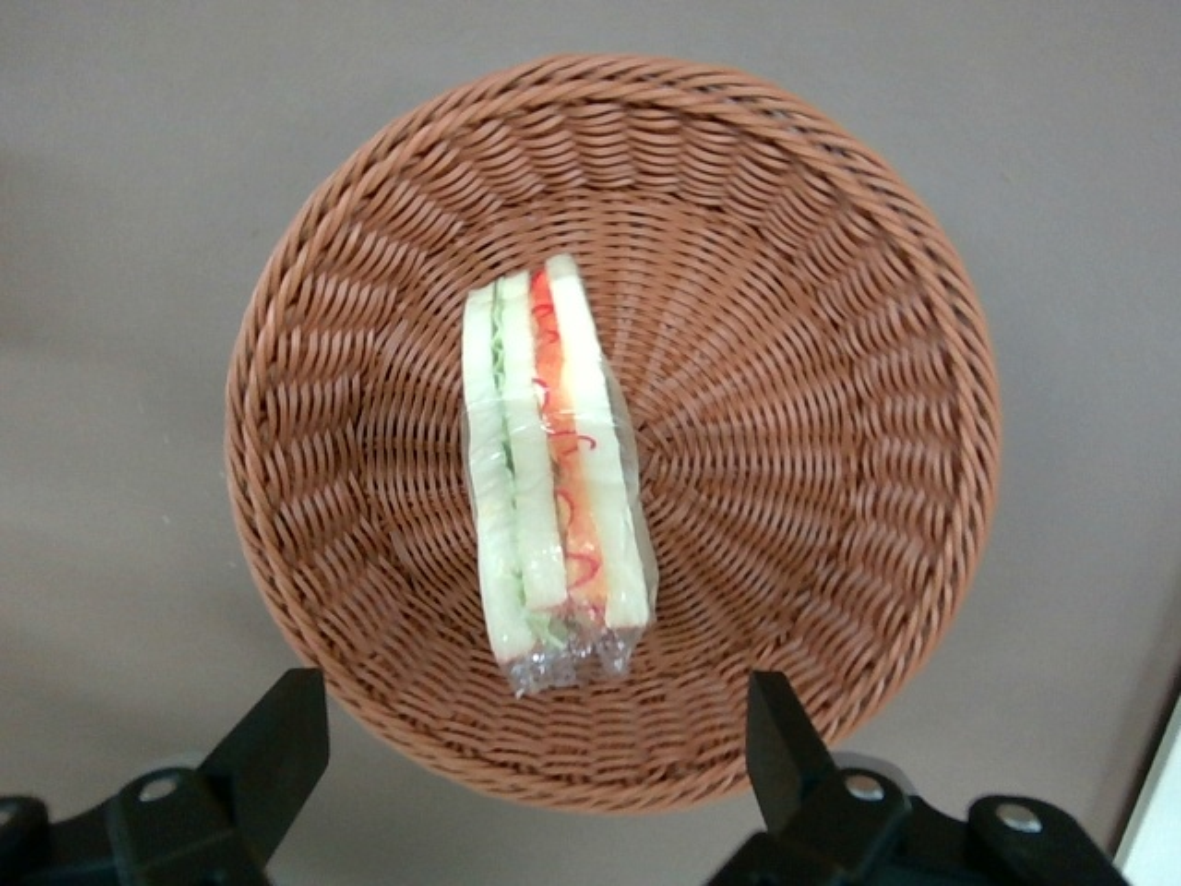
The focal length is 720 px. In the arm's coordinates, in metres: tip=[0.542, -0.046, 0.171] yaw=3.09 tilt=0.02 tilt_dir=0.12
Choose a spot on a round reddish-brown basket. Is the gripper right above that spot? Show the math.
Round reddish-brown basket: pixel (785, 305)
Where the gripper would land: (554, 610)
Error right in the picture ≈ 0.091 m
Error up in the picture ≈ 0.089 m
Picture right, in the arm's axes = (cos(yaw), sin(yaw)) = (cos(3.09), sin(3.09)) = (-0.999, 0.052)
Picture up, in the arm's axes = (-sin(yaw), cos(yaw)) = (-0.052, -0.999)
Move = error right × picture right + error up × picture up = 0.091 × (-0.999, 0.052) + 0.089 × (-0.052, -0.999) = (-0.096, -0.084) m
Target = tip + move = (0.542, -0.046) + (-0.096, -0.084) = (0.446, -0.130) m
Distance to move = √((-0.096)² + (-0.084)²) = 0.128 m
Lined up (within 0.02 m)? 0.128 ≥ 0.02, so no
